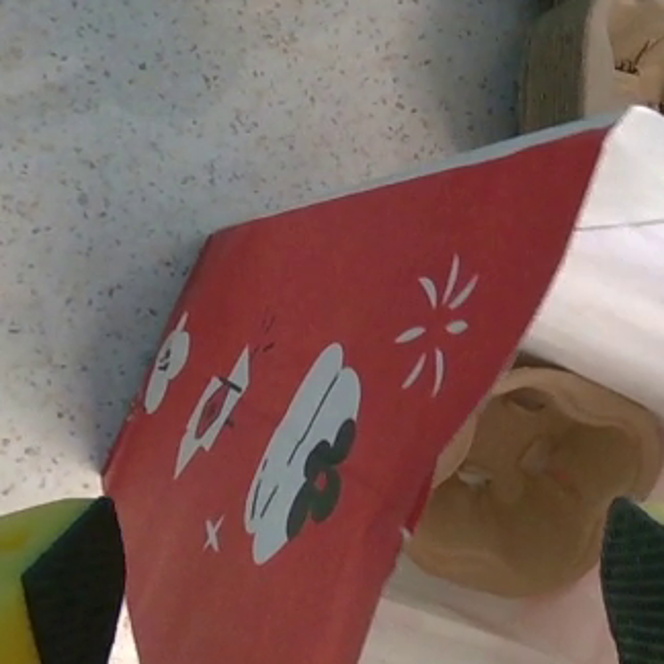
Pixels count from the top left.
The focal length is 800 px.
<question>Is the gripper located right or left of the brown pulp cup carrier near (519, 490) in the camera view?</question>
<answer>Left</answer>
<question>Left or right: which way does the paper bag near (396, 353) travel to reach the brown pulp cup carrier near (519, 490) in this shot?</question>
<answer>Right</answer>
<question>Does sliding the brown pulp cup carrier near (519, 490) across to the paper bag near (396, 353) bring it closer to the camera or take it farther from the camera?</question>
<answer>Closer</answer>
